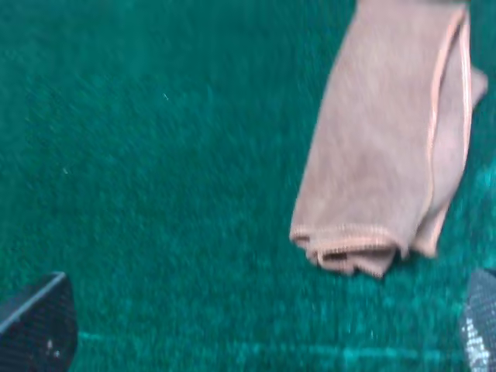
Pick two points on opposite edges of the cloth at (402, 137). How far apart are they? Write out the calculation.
Physical size ≈ 9.8 cm
Edge pixels: (318, 115), (466, 154)
Size in pixels = √((466 − 318)² + (154 − 115)²) = 153 px
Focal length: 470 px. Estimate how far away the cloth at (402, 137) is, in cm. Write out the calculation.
Distance from the camera = focal length × physical size ÷ size in pixels = 470 × 9.8 ÷ 153 = 30.1 cm
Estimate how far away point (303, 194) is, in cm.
31.0
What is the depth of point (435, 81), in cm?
30.4
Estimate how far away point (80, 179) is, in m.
0.318
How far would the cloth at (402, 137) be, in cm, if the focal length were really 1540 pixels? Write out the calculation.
Distance from the camera = focal length × physical size ÷ size in pixels = 1540 × 9.8 ÷ 153 = 98.6 cm
